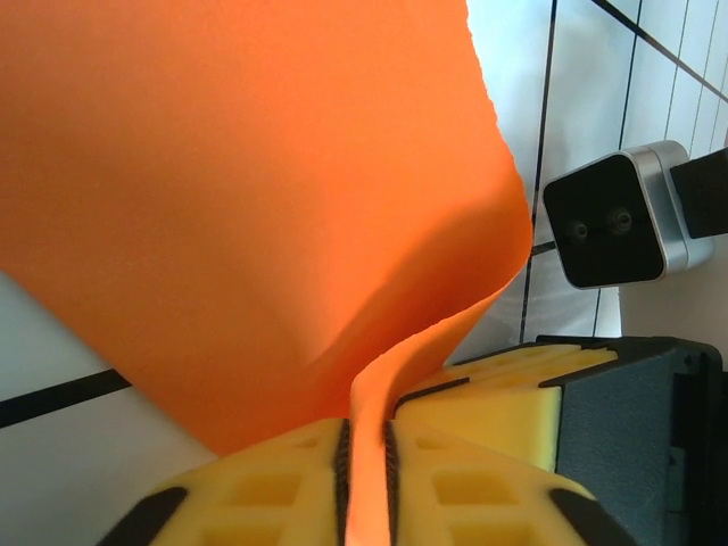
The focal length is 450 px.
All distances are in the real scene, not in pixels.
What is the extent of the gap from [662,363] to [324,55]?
108 millimetres

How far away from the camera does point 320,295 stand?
0.323 ft

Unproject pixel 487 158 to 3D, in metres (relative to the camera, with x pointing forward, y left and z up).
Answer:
(0.139, -0.039, 0.036)

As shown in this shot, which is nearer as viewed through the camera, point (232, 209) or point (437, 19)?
point (232, 209)

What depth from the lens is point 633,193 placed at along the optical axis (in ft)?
0.450

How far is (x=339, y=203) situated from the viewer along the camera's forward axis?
0.322 feet

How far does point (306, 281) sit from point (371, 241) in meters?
0.021

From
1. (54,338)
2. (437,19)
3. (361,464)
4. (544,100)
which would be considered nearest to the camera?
(54,338)

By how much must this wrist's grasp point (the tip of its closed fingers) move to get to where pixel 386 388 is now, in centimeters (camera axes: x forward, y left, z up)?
(0.6, -0.4, 0.9)

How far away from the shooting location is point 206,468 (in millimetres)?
69

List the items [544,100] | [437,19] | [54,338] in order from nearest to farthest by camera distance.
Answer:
[54,338], [437,19], [544,100]

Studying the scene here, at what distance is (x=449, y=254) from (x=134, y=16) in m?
0.092

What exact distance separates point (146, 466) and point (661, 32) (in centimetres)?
32.5

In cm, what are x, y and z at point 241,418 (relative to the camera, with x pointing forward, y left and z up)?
(9.0, 2.4, -2.9)

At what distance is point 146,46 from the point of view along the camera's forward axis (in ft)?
0.219

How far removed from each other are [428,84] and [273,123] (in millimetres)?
50

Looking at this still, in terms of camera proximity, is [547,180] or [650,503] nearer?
[650,503]

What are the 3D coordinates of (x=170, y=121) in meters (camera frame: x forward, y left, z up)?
(0.070, 0.030, 0.024)

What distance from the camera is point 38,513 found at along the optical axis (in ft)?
0.223

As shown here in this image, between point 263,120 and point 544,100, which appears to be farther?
point 544,100

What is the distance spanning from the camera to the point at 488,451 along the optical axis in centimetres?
7.5

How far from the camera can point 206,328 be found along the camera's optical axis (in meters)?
0.081

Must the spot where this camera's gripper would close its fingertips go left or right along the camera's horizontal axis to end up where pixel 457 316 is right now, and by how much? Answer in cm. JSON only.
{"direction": "right", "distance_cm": 2.5}

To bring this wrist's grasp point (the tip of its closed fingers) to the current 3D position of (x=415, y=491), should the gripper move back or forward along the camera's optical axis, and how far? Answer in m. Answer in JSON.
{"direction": "back", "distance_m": 0.031}

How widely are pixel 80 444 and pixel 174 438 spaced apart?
0.016 metres

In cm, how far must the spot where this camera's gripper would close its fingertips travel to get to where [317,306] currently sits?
3.0

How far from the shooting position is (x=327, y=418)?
10.7 cm
